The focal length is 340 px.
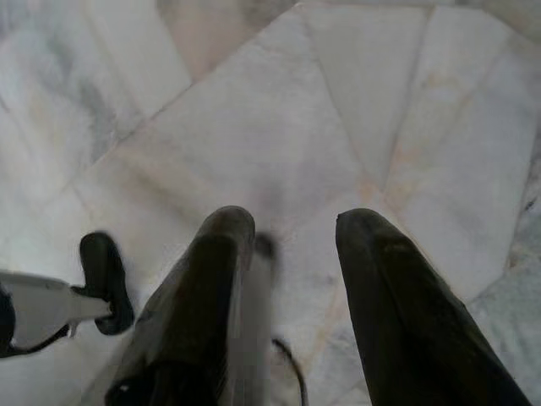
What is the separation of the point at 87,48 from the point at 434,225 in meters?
0.737

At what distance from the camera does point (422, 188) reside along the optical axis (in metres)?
0.647

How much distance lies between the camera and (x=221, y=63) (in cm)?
63.7

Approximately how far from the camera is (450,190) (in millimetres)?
648

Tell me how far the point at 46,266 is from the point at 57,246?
0.045 meters

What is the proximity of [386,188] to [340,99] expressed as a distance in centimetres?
19.0

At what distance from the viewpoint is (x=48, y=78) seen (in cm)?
64.1

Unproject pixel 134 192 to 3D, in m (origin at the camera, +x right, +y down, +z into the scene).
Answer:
(-0.256, -0.012, 0.647)

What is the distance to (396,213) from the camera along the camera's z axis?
0.648m

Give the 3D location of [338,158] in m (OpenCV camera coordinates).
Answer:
(0.130, -0.076, 0.644)

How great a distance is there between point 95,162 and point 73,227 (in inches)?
5.15

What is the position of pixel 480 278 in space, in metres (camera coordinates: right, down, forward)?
(0.408, 0.155, 0.655)

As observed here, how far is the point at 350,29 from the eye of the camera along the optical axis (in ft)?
2.093

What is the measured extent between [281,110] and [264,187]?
0.487ft

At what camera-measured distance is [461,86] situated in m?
0.642

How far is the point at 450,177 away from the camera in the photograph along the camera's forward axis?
64.7cm

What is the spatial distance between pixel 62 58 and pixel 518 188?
0.902 metres

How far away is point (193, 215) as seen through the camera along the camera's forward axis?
2.127 feet
